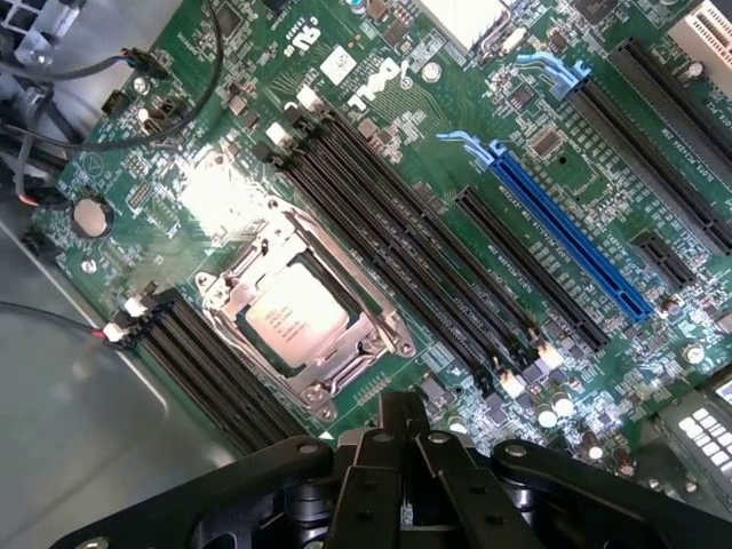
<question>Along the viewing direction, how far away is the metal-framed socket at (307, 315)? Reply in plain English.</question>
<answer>Depth: 8.5 inches.</answer>
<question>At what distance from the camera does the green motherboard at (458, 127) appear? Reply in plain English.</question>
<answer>7.6 inches.</answer>
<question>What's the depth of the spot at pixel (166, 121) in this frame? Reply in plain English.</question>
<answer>About 8.5 inches.</answer>
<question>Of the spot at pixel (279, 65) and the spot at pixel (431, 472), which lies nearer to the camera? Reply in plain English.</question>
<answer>It looks like the spot at pixel (431, 472) is nearer.</answer>
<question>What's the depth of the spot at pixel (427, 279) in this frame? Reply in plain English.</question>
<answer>That's 8.0 inches.</answer>
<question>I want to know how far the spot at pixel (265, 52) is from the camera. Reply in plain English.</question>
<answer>The depth is 8.0 inches.</answer>
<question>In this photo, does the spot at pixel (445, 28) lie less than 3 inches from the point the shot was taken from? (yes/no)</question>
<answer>No</answer>
